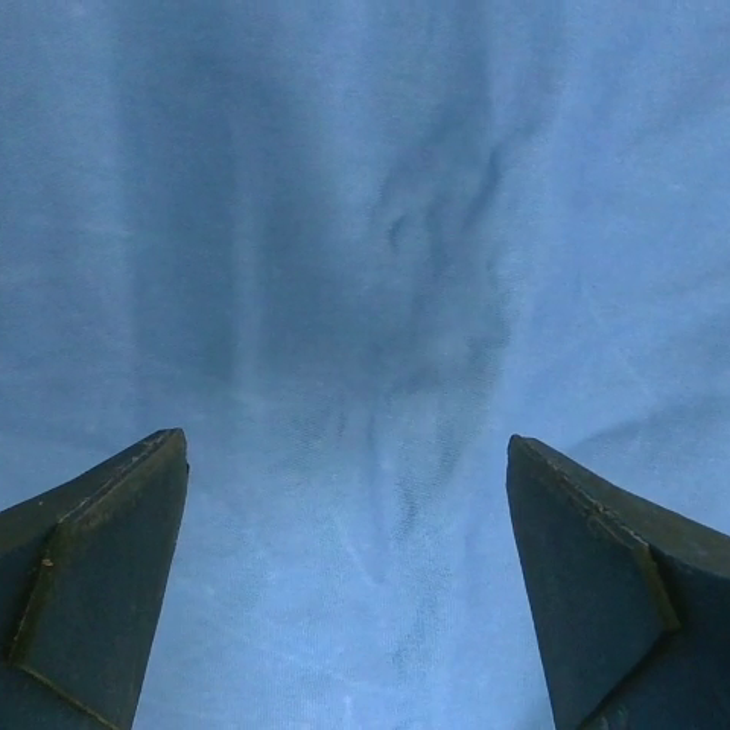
**how much further does the gripper need to advance to be level with the blue cloth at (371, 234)
Tell me briefly.**
About 43 mm, forward only.

**Side offset from my fingertips to the blue cloth? Tell me briefly.**
Should be 6 mm to the right.

